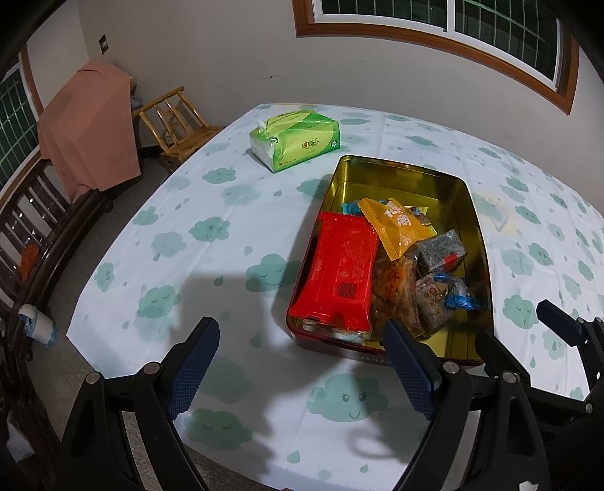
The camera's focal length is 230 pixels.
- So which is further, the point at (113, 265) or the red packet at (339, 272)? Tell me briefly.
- The point at (113, 265) sits farther back.
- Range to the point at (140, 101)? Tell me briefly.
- About 132.9cm.
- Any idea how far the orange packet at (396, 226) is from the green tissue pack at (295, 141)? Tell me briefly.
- Approximately 22.4cm.
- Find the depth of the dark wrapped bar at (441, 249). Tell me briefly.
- Maybe 21.0cm.
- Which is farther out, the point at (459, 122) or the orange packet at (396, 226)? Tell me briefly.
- That's the point at (459, 122).
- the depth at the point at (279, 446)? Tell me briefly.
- Estimated at 14.8cm.
